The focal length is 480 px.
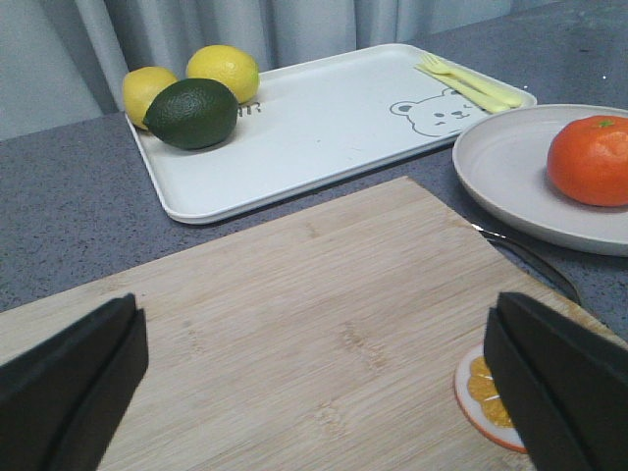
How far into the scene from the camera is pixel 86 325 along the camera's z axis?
0.265 ft

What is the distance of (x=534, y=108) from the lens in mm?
435

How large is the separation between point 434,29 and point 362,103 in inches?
12.25

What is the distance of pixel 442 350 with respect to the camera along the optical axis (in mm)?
250

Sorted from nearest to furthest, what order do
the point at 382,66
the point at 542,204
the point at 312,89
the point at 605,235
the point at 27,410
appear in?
the point at 27,410, the point at 605,235, the point at 542,204, the point at 312,89, the point at 382,66

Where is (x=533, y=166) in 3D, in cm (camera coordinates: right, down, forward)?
(18.0, -3.9, 39.9)

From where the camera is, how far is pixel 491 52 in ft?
2.122

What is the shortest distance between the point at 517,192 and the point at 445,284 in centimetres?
12.7

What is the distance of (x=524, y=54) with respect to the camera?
0.630 meters

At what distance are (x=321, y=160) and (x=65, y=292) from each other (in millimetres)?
232

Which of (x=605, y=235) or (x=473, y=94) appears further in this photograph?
(x=473, y=94)

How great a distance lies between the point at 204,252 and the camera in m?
0.327

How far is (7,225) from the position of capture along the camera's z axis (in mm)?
399

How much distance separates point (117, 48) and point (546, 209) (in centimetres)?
47.6

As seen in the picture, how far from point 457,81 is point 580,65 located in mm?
165

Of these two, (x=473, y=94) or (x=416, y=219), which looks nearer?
(x=416, y=219)

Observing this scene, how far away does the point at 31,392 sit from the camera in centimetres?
6.4

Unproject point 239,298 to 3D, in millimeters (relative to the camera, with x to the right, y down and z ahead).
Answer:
(-45, 51, 290)

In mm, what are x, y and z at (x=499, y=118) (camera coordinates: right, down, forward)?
(164, -85, 430)

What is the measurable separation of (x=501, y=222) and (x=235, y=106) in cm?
26.5

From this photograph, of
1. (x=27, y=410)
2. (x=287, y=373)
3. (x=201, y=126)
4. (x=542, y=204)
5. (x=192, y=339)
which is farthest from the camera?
(x=201, y=126)

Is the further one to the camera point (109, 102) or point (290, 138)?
point (109, 102)

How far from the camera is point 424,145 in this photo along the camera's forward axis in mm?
432
